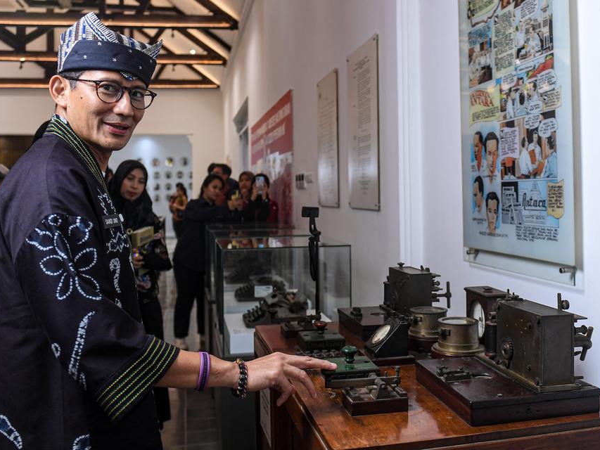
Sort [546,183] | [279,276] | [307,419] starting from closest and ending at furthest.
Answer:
[307,419] < [546,183] < [279,276]

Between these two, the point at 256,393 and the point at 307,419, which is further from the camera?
the point at 256,393

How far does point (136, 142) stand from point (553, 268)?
54.5 feet

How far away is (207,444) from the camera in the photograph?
338 cm

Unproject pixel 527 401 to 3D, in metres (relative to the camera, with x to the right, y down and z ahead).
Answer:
(0.48, 0.37, 1.21)

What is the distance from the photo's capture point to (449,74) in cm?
222

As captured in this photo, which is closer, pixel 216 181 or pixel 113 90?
pixel 113 90

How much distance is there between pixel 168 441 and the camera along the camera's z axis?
3.41 m

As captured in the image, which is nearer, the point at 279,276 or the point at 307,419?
the point at 307,419

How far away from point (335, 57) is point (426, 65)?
57.2 inches

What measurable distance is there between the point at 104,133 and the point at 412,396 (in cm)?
96

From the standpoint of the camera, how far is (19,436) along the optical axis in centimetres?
121

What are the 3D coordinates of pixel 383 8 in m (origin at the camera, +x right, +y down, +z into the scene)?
(0.41, -1.06, 2.80)

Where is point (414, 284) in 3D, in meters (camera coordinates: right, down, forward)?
(0.38, 0.20, 1.90)

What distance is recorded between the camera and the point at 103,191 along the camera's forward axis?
4.41 ft

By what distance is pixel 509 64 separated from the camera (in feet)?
5.91

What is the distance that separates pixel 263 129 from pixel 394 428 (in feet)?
21.5

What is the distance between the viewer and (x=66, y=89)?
4.35 ft

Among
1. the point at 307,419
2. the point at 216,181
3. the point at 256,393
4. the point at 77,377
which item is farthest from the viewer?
the point at 216,181

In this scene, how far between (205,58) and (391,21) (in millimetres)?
10450

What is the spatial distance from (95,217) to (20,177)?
171mm

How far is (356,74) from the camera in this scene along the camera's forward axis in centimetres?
324

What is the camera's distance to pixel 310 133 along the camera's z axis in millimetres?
4676
